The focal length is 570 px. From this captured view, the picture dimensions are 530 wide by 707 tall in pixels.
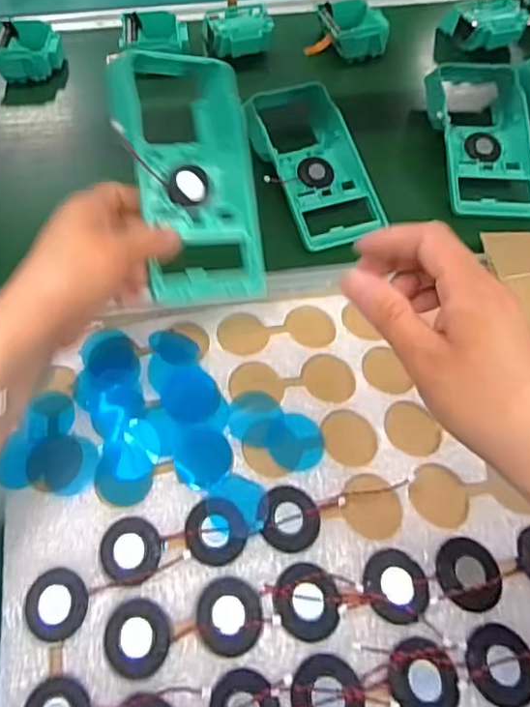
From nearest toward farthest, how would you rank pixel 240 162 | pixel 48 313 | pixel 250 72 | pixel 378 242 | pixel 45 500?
pixel 48 313 → pixel 378 242 → pixel 45 500 → pixel 240 162 → pixel 250 72

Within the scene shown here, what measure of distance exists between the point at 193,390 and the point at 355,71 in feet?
1.582

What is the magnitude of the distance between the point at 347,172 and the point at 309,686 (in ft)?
1.333

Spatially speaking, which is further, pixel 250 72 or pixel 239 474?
pixel 250 72

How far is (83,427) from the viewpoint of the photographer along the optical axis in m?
0.360

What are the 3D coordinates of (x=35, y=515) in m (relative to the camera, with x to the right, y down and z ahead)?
(-0.134, 0.092, 0.340)

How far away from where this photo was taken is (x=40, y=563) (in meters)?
0.331

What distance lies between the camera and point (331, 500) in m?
0.354

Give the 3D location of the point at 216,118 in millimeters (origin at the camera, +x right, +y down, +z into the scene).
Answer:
(-35, -175, 400)

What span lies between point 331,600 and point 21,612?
16.2cm

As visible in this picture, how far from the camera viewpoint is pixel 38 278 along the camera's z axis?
27.4 cm

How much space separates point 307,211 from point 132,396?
246 mm

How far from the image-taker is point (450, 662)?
13.06 inches

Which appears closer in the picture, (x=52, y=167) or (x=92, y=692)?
(x=92, y=692)

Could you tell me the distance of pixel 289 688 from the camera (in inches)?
12.48

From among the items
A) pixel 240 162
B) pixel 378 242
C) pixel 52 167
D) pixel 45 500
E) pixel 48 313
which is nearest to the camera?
pixel 48 313

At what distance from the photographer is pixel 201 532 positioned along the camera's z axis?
13.34 inches

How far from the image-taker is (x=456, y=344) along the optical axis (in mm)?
266

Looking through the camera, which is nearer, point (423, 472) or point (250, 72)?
point (423, 472)

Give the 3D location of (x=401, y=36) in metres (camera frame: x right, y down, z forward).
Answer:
(0.174, -0.398, 0.680)

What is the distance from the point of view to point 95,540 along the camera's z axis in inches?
13.24

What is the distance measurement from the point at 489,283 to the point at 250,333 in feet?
0.563

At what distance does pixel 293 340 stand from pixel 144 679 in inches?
8.02
